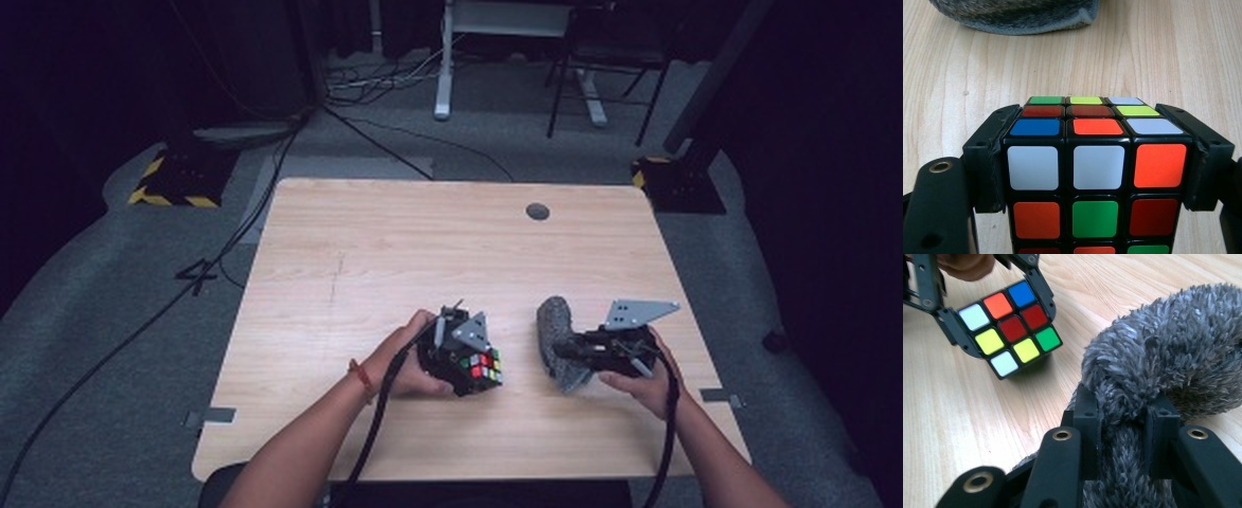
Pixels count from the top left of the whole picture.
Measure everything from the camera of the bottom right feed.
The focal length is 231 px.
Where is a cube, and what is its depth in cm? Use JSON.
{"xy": [1012, 328], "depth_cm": 16.7}
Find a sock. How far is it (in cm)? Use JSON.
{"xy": [1185, 353], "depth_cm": 8.0}
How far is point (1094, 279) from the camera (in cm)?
31.3
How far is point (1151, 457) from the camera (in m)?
0.075
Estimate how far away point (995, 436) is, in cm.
18.1
